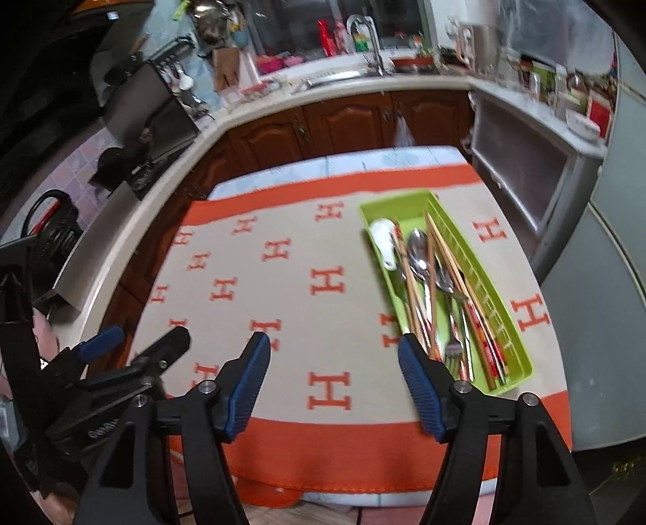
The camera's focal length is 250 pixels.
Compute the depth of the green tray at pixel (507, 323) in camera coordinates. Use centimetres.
21.5 cm
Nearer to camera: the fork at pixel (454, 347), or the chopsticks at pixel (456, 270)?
the fork
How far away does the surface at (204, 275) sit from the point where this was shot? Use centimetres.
41.0 cm
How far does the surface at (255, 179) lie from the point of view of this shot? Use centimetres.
60.0 cm
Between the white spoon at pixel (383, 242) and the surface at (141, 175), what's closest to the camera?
the white spoon at pixel (383, 242)
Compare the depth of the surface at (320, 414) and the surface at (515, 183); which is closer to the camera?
the surface at (320, 414)
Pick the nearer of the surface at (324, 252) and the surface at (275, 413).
the surface at (275, 413)
